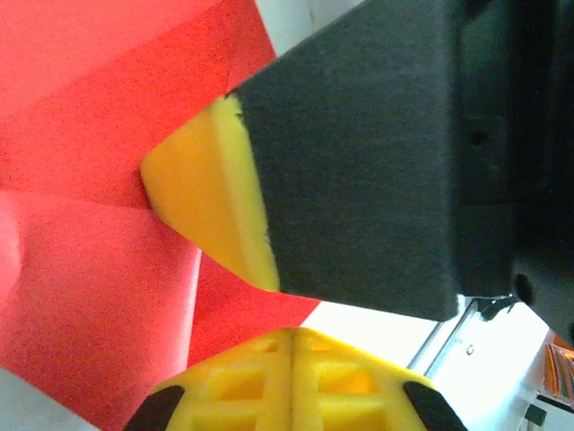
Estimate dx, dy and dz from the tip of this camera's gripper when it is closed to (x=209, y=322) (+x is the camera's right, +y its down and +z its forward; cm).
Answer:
(-2.6, -0.2, 1.5)

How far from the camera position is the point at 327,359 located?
0.072 m

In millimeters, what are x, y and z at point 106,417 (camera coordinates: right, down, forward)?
(-47, 53, 91)

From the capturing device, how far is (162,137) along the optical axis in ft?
0.283

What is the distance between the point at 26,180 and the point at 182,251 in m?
0.039

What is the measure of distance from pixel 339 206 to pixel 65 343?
0.235 feet

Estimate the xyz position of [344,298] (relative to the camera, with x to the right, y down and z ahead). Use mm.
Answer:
(10, 15, 63)

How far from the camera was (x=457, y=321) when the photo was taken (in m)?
0.264

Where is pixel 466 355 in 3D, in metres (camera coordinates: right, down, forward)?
(0.152, 0.119, 0.296)

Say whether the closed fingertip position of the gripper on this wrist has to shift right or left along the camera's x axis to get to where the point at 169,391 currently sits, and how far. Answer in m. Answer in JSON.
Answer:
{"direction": "left", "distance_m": 0.023}

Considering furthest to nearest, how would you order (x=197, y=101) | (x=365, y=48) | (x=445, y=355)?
(x=445, y=355)
(x=197, y=101)
(x=365, y=48)

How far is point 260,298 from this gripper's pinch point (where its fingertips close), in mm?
29

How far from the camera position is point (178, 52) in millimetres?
84

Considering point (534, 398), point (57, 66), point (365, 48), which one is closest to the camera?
point (365, 48)

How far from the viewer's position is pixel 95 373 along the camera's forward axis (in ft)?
0.284

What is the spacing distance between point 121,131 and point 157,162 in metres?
0.013

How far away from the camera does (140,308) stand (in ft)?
0.300

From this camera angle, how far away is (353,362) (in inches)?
2.80

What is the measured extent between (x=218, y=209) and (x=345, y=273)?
1.01 inches

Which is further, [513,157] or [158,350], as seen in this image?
[158,350]

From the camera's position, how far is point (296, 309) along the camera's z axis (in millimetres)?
133

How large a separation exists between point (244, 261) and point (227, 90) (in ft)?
0.172

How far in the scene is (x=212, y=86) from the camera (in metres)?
0.092

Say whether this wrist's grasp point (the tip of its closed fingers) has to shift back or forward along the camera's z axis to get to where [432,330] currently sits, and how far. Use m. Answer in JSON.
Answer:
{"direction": "forward", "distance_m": 0.141}

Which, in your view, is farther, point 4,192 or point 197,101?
point 197,101

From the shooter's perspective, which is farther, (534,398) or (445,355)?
(534,398)
